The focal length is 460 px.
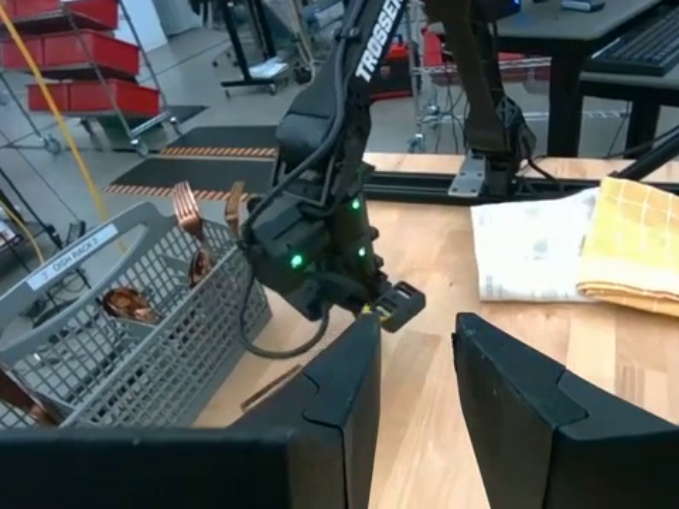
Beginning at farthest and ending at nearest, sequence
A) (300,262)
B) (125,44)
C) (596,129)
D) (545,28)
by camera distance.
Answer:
(125,44), (596,129), (545,28), (300,262)

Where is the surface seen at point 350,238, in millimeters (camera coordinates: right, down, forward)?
(11, -16, 458)

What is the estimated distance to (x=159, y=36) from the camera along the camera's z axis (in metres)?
5.31

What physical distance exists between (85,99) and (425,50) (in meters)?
2.58

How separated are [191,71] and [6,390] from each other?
544.9 centimetres

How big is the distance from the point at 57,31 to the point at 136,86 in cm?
57.5

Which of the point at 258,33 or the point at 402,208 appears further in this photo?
the point at 258,33

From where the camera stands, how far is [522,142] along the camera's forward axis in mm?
676

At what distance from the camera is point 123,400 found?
0.45m

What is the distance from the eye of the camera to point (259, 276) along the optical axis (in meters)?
0.43

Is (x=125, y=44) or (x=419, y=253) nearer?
(x=419, y=253)

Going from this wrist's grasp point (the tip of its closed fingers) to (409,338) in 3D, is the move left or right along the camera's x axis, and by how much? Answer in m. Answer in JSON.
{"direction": "right", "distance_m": 0.068}

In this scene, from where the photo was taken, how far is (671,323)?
48.4cm

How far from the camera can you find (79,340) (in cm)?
50.2

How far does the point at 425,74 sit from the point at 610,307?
8.239 feet

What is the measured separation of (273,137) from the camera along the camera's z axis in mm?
3523

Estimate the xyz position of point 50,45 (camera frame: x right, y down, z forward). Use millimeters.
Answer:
(-2067, -1496, 3426)

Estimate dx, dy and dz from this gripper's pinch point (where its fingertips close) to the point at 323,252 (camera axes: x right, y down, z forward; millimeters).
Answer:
(-33, -22, 332)

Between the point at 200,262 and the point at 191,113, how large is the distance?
4.24m

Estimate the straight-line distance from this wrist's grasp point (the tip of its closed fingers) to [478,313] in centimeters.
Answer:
48.2

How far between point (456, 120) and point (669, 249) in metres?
2.41

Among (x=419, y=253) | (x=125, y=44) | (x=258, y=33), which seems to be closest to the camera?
(x=419, y=253)

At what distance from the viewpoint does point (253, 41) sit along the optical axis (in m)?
4.67

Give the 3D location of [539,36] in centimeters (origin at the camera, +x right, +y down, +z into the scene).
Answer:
(44.6, -48.7, 98.7)

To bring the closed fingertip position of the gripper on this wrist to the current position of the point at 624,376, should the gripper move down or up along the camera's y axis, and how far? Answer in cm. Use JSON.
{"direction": "down", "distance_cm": 10.6}

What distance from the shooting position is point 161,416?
491 mm

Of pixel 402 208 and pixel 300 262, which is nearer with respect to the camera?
pixel 300 262
